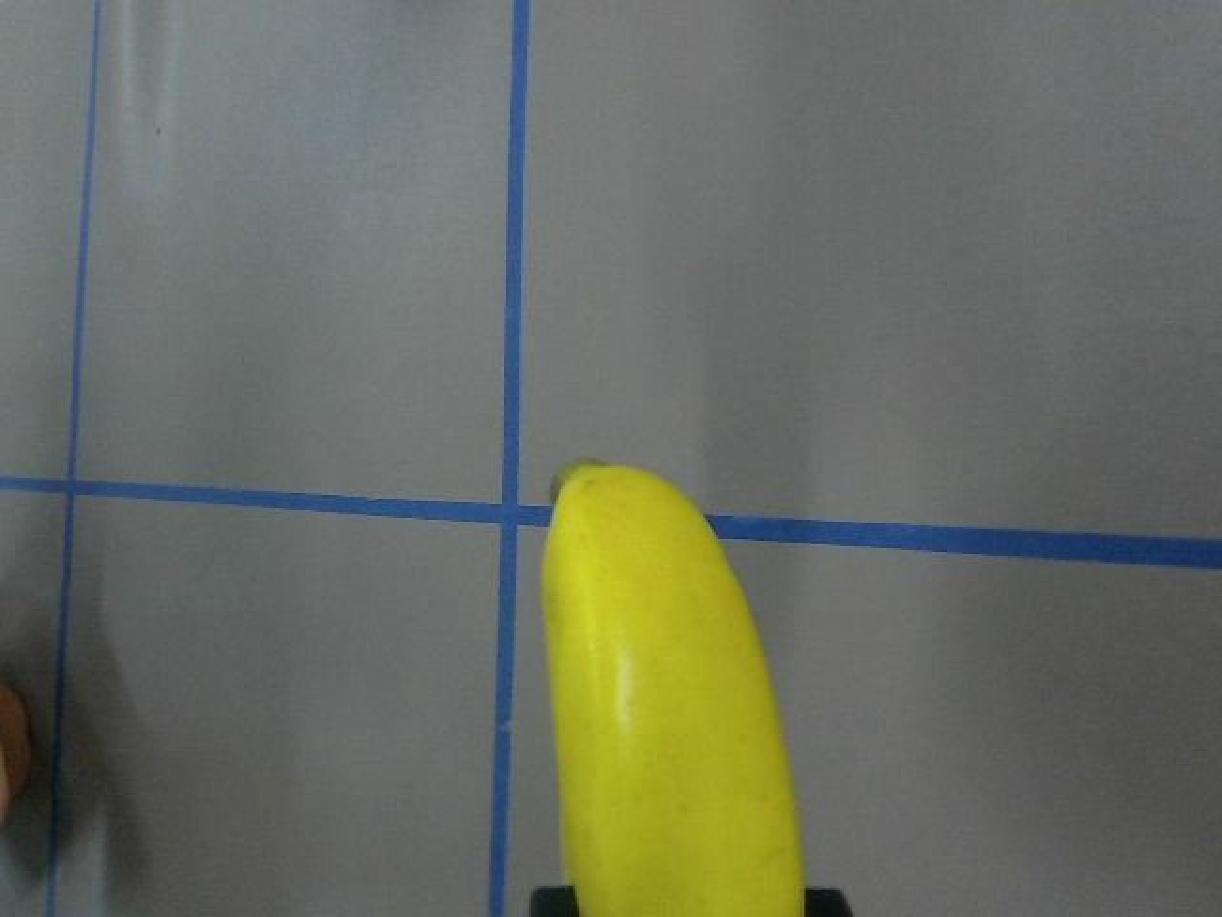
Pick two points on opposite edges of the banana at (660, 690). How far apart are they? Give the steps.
Actual size ≈ 3.8 cm
Opposite edges: (552, 700), (771, 681)
Size in pixels = √((771 − 552)² + (700 − 681)²) = 220 px
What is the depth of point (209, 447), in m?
0.56
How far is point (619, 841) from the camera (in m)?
0.14
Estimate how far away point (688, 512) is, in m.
0.17
